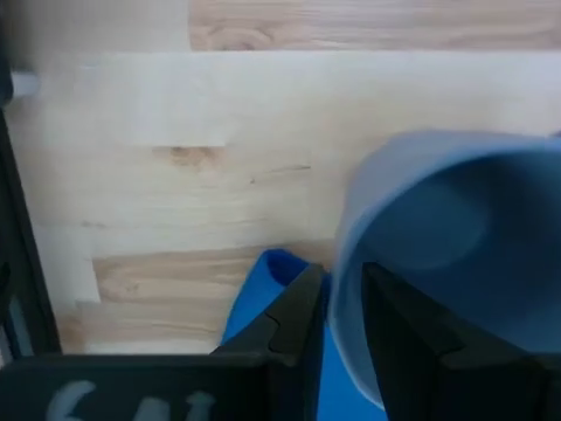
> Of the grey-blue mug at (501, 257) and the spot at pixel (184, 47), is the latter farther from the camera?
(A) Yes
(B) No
A
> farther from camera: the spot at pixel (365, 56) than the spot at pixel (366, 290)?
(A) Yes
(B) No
A
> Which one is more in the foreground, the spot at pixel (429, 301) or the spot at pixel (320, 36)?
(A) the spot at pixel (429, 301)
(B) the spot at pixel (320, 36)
A
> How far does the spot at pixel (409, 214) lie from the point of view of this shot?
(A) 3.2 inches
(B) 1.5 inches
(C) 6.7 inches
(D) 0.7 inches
C
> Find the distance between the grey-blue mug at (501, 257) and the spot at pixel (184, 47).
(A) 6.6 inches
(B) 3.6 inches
A
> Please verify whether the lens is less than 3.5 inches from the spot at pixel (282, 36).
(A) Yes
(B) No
B
